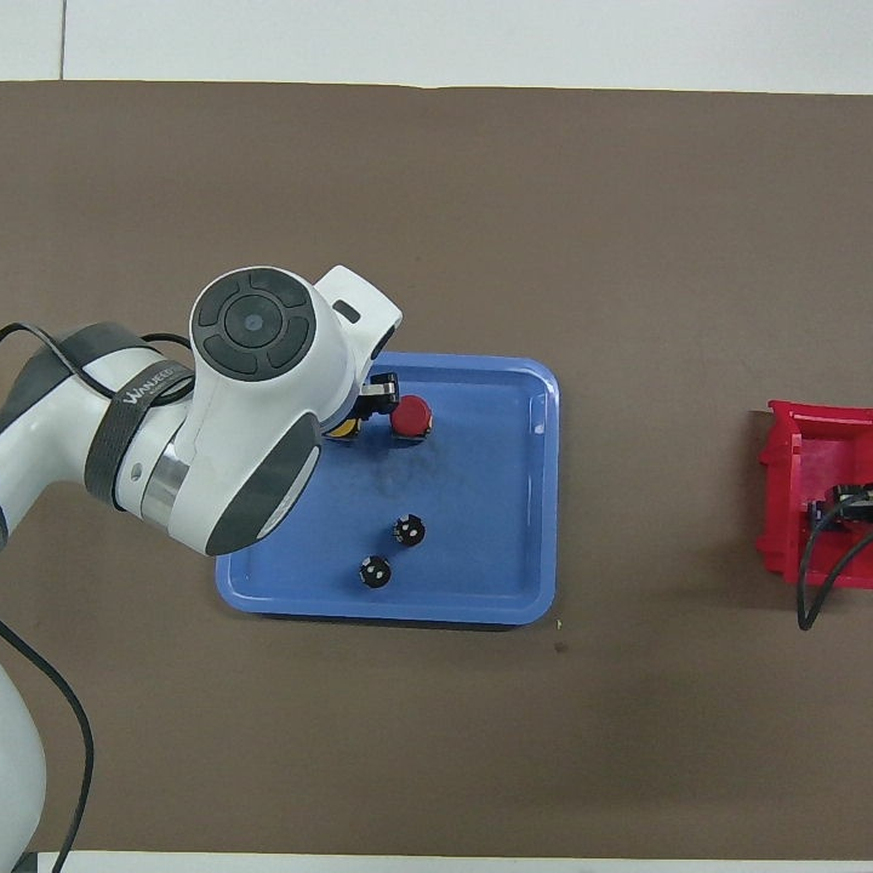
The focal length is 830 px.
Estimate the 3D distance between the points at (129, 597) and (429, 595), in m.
0.304
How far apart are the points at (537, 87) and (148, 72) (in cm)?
42.2
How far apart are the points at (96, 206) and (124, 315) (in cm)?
12.3
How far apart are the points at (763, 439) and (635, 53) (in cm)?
44.2
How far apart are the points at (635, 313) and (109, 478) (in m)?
0.589
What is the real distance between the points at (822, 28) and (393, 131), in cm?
48.5
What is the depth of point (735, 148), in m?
0.892
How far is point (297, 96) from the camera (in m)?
0.891
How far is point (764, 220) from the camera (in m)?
0.885
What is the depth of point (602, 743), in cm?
81.8
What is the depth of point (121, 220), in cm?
88.4
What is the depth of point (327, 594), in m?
0.829
